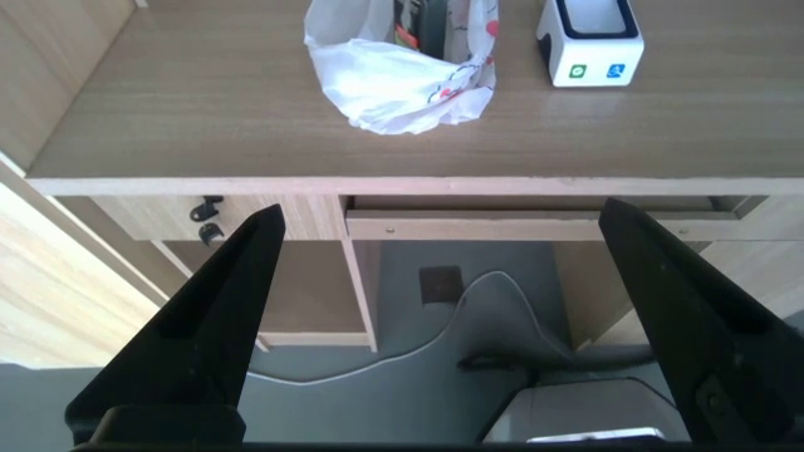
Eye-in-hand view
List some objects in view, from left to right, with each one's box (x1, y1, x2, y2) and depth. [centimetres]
- white cable: [247, 270, 574, 387]; 103.5 cm
- white plastic bag: [305, 0, 499, 134]; 41.2 cm

